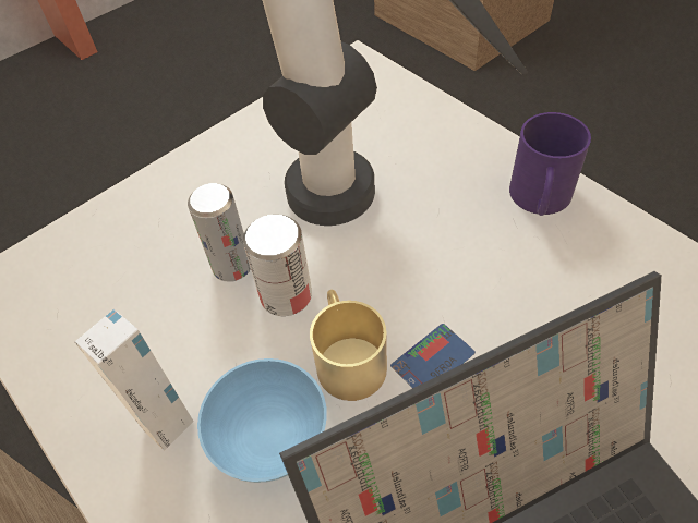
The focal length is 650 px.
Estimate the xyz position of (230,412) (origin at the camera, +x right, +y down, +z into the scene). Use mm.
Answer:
(-129, 165, 705)

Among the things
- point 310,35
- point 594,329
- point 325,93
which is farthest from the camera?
point 325,93

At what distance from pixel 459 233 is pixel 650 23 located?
214.0 centimetres

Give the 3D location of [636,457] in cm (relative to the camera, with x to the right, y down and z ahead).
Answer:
(28.8, 19.6, 65.8)

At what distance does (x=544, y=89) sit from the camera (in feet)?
7.635

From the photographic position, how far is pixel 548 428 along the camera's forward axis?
0.585 m

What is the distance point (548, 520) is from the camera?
626 millimetres

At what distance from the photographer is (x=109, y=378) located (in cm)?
56.2

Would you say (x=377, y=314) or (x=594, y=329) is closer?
(x=594, y=329)

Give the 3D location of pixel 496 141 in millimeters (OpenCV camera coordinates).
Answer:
(217, -177, 958)

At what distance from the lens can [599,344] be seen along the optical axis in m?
0.559

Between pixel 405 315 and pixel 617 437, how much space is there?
0.266m

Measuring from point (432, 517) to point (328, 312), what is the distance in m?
0.236

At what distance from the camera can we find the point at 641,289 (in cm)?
54.8

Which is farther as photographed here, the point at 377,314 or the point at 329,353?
the point at 329,353

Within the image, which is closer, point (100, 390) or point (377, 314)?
point (377, 314)

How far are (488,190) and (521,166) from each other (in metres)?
0.078

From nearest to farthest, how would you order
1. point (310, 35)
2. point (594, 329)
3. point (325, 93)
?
1. point (594, 329)
2. point (310, 35)
3. point (325, 93)

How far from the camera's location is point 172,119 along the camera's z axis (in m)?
2.349

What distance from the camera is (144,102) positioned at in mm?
2415

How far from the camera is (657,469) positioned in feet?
2.132

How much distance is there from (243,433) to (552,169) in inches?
18.82

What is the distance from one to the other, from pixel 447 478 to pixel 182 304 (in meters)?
0.411
